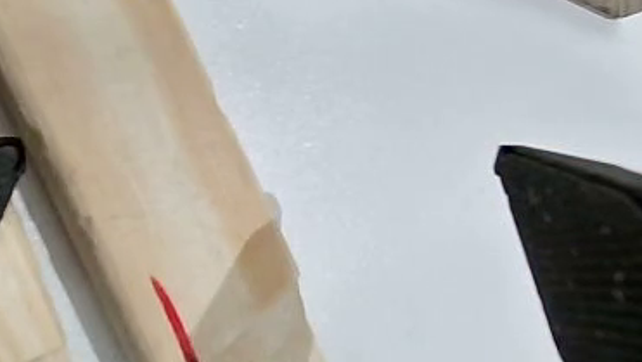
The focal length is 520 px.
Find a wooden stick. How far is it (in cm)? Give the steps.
Pixel: (165, 210)
Endpoints: (18, 114), (186, 35)
Size in the image = √((186 - 18)² + (114 - 35)²) = 186 px
Real size ≈ 3.9 cm
Depth = focal length × real size / size in the image = 520 × 3.9 / 186 = 10.9 cm
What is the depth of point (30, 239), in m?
0.112
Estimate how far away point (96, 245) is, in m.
0.103
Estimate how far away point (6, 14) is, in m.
0.102
